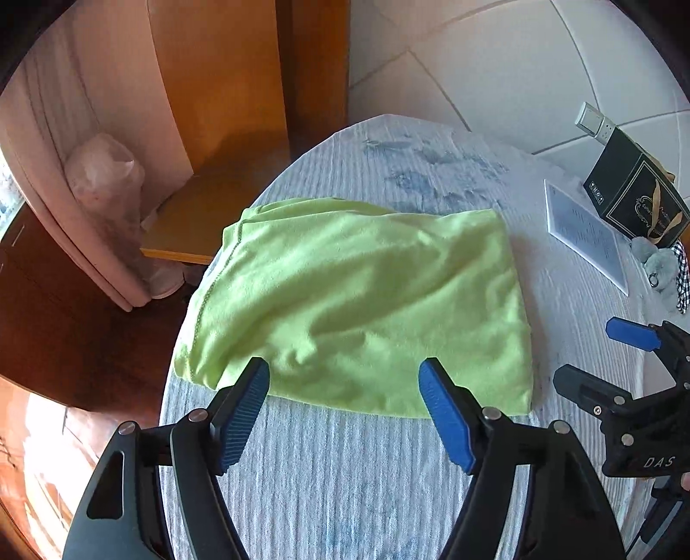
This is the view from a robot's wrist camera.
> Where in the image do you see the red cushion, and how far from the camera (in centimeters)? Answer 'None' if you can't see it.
None
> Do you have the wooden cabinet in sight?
Yes
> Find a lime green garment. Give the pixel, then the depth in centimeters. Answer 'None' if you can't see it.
<357, 301>, 18.8 centimeters
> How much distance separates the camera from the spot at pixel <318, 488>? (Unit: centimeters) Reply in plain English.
It's roughly 14.9 centimeters from the lens.
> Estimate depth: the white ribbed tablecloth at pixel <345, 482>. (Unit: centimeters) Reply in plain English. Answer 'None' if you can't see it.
About 15.2 centimeters.
